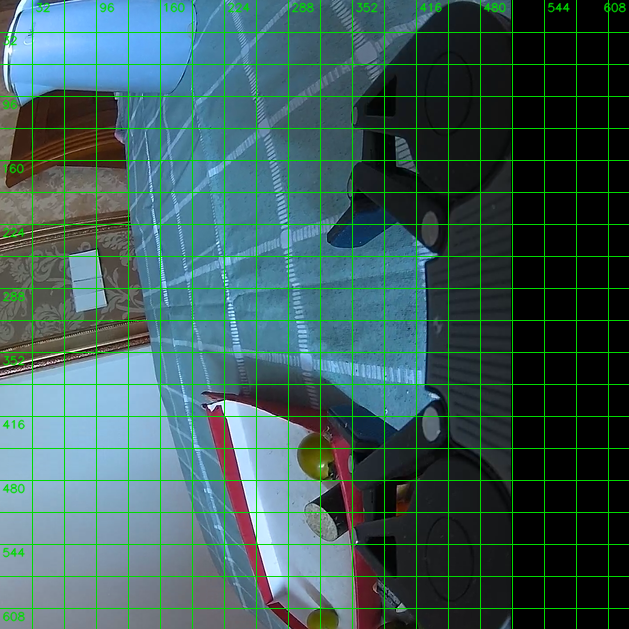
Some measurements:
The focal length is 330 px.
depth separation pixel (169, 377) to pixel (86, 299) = 9.8 in
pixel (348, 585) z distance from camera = 8.9 in
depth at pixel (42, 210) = 34.6 in
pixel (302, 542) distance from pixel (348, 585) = 2.8 in
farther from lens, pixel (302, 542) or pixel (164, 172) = pixel (164, 172)
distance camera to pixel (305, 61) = 6.9 in
